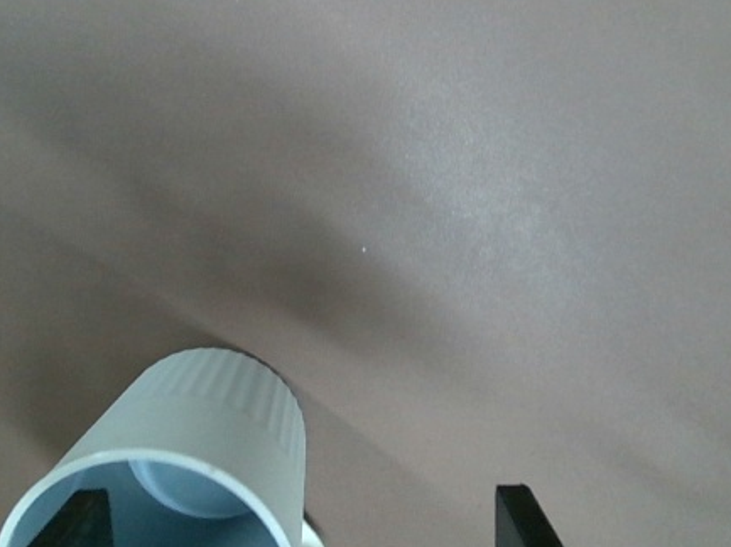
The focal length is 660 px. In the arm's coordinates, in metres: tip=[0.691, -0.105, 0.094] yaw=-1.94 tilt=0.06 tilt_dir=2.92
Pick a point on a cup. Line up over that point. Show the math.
Cup: at (210, 443)
Spot straight below the gripper: (316, 366)
Error right in the image ≈ -0.028 m
Error up in the image ≈ 0.005 m, ignoring height (the point only appears below the landing spot because of the viewpoint)
Image right, in the arm's axes = (cos(yaw), sin(yaw)) = (cos(-1.94), sin(-1.94)) = (-0.361, -0.933)
Image up, in the arm's axes = (-sin(yaw), cos(yaw)) = (0.933, -0.361)
Move = error right · image right + error up · image up = -0.028 · (-0.361, -0.933) + 0.005 · (0.933, -0.361) = (0.015, 0.024) m
New position = tip + move = (0.691, -0.105) + (0.015, 0.024) = (0.706, -0.081) m
Length of the move = √(0.015² + 0.024²) = 0.028 m
Lined up before the move (within 0.02 m)? 0.028 ≥ 0.02, so no
